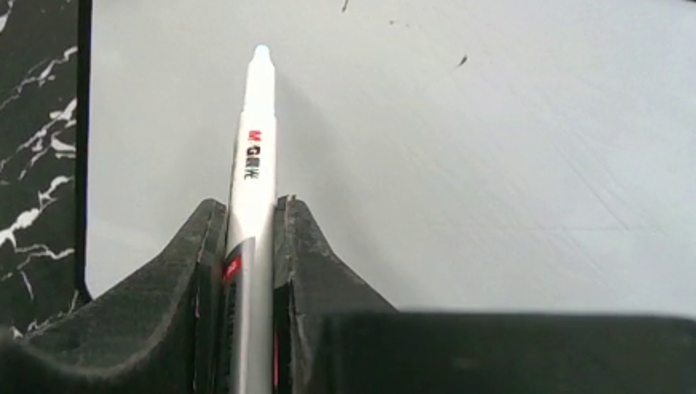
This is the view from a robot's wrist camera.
The camera sees the surface at [484, 34] at a depth of 22 cm.
The depth at the surface at [217, 176] is 27 cm.
As for the surface at [636, 233] and the surface at [0, 80], the farther away is the surface at [0, 80].
